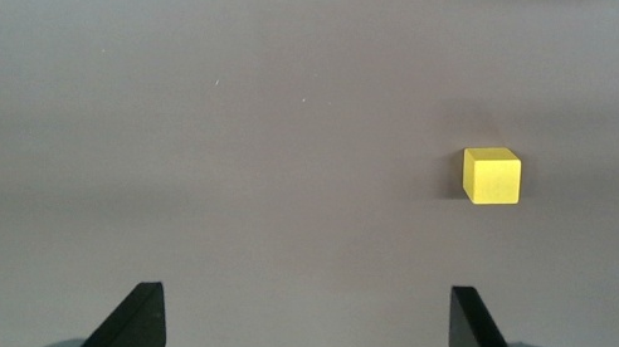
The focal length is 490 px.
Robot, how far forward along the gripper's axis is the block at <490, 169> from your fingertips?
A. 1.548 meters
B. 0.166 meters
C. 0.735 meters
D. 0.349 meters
D. 0.349 meters
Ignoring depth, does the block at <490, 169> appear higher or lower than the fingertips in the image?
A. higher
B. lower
A. higher
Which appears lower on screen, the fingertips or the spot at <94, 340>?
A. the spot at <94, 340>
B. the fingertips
A. the spot at <94, 340>
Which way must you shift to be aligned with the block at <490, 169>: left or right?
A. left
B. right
B. right
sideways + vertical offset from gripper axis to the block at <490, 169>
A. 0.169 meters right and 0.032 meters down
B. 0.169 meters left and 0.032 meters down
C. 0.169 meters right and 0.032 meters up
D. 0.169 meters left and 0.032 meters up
A. 0.169 meters right and 0.032 meters down
